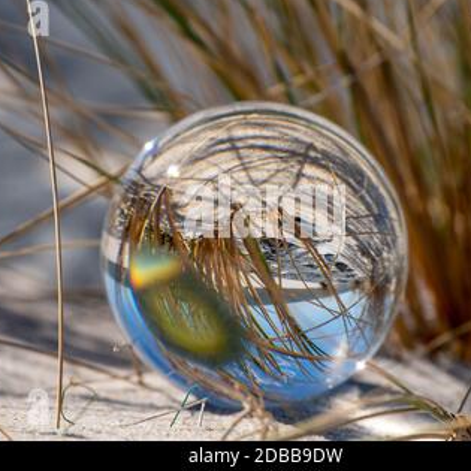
200 mm: is pixel column 353, row 163 farther than that from the camera? Write 1 for yes and 0 for no. Answer: 1
distance pixel column 353, row 163 and the glass sphere seen at column 254, row 254
In millimetres, please. Answer: 42
Can you estimate how far pixel column 198, row 235 is from pixel column 302, row 147? In millimetres, please. Answer: 38
depth of pixel column 302, row 147
In millimetres, please. Answer: 374
Where along the depth axis is the glass sphere seen at column 254, row 254, counting from the camera? In millimetres, please. Answer: 360
